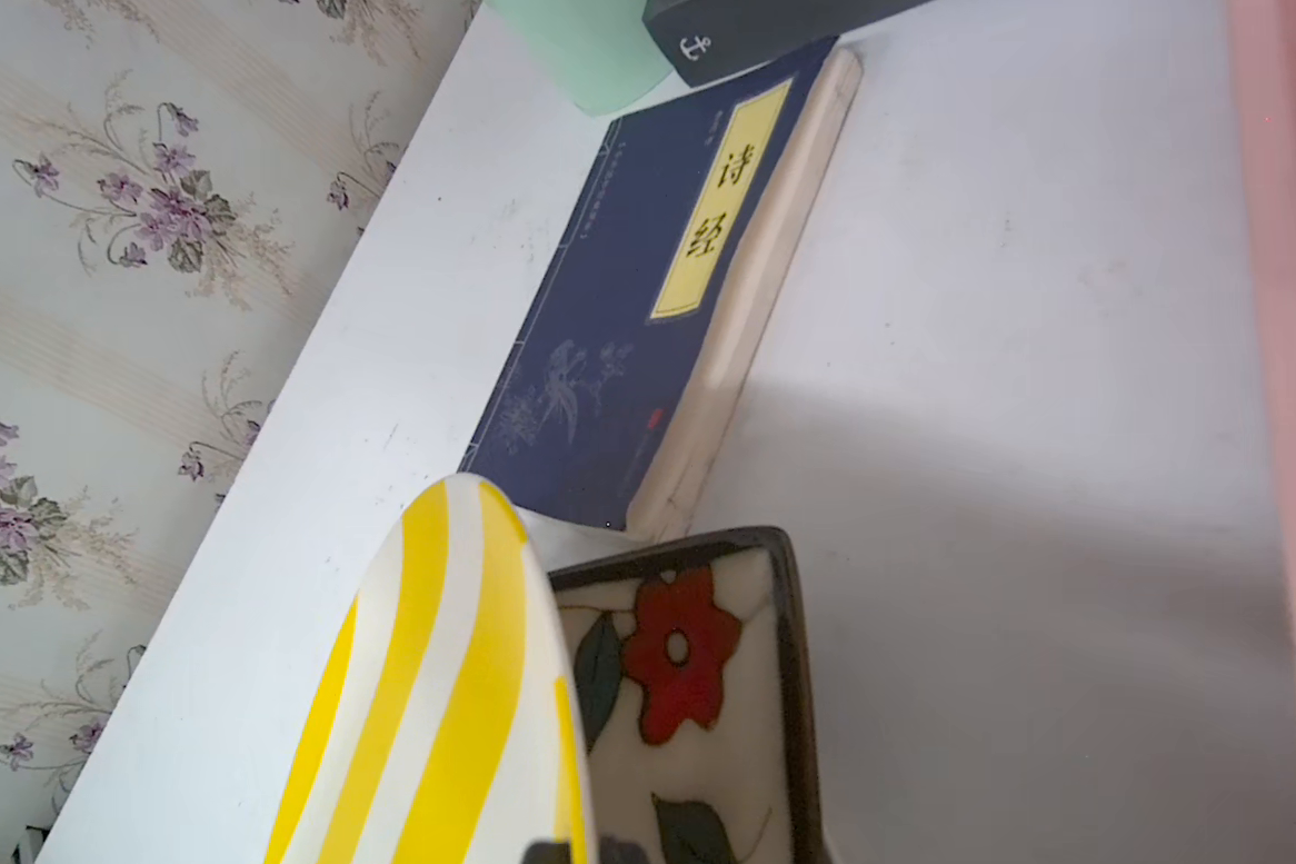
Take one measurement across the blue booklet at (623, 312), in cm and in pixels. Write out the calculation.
Physical span ≈ 18.6 cm
Edges: (536, 510), (726, 80)
Span in the image = sqrt((726 - 536)^2 + (510 - 80)^2) = 470 px
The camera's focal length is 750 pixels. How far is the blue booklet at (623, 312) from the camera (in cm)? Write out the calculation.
Distance from the camera = focal length * physical span / span in the image = 750 * 18.6 / 470 = 29.7 cm
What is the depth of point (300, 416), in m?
0.516
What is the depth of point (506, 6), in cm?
36.4
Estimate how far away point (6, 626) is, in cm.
52.2
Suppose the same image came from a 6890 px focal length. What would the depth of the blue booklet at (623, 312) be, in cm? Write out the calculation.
Distance from the camera = focal length * physical span / span in the image = 6890 * 18.6 / 470 = 272.7 cm
